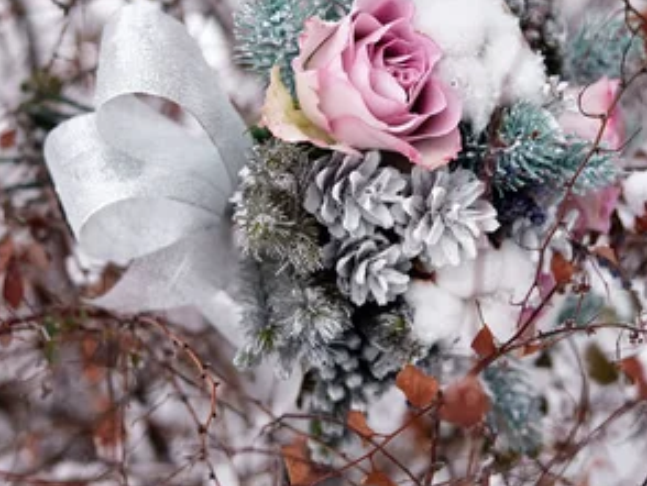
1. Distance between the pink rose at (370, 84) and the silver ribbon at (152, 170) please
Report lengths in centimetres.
11.0 cm
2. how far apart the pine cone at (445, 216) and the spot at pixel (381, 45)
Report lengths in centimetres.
6.5 cm
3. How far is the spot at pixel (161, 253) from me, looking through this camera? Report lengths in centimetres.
40.5 cm
